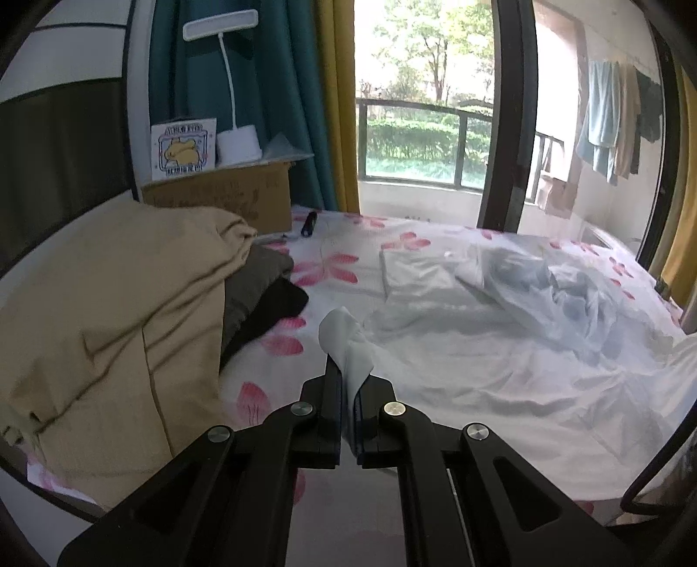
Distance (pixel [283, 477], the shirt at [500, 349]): 0.276 meters
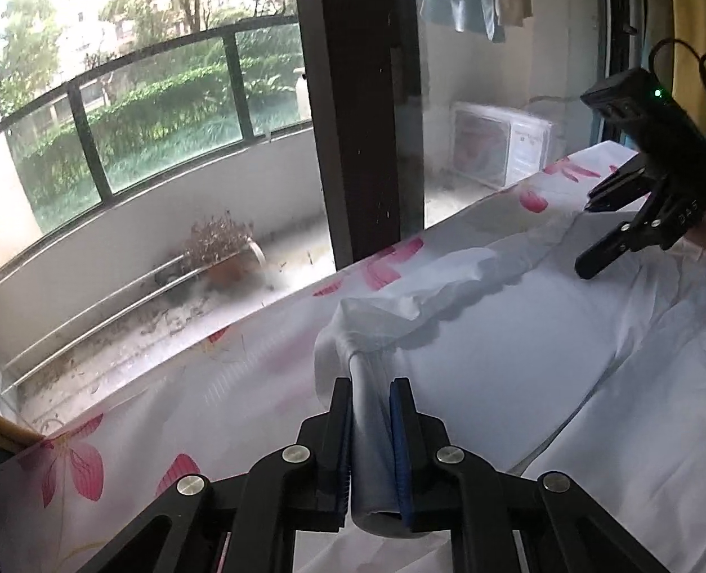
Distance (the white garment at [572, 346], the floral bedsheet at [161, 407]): 0.244 meters
